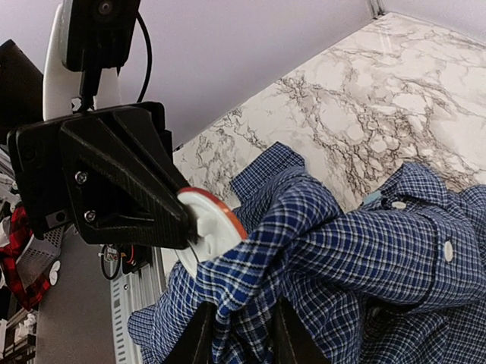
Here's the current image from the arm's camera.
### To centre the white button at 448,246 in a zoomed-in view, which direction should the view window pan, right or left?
Right.

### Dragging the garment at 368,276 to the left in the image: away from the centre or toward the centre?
Toward the centre.

